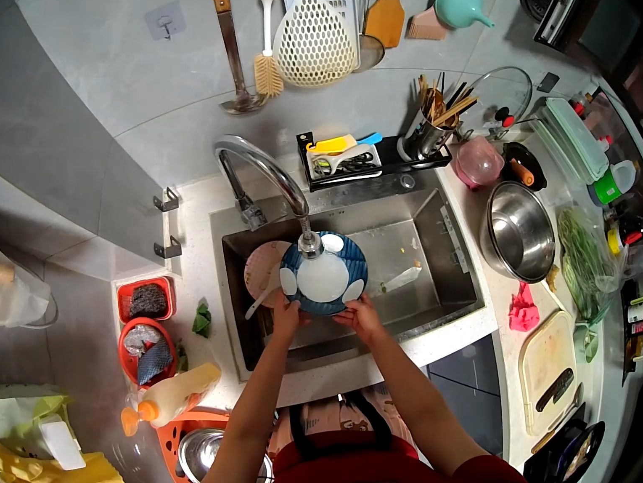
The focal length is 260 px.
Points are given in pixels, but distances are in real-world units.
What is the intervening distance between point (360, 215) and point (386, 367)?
49.5cm

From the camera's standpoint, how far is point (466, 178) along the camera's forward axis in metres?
0.701

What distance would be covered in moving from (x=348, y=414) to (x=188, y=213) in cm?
65.7

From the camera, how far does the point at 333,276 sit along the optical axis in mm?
633

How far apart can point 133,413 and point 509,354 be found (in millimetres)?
893

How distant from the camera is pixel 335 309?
56.9cm

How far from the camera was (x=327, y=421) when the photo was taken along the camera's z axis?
0.434m

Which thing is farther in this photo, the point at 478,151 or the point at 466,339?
the point at 478,151

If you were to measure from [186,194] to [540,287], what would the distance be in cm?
119.9

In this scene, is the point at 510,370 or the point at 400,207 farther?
the point at 400,207

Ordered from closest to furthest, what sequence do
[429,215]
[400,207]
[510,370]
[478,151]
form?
1. [510,370]
2. [478,151]
3. [429,215]
4. [400,207]

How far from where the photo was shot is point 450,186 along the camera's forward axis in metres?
0.719

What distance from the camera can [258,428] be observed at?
0.337 meters

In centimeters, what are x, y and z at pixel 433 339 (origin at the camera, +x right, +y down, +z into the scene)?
(28.6, 24.7, 58.0)

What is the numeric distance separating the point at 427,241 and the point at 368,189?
0.361 m

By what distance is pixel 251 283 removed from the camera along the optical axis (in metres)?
0.747

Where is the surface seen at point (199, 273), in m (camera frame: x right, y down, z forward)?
(-0.314, 0.084, 0.615)

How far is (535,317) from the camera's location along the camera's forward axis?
55.7cm

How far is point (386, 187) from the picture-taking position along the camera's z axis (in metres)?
0.705

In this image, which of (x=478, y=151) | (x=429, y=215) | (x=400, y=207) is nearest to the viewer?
(x=478, y=151)

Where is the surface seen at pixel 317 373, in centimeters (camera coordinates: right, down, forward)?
(-0.7, 30.7, 54.9)

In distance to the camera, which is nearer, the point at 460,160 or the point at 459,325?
the point at 459,325

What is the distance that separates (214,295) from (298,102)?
0.498 metres
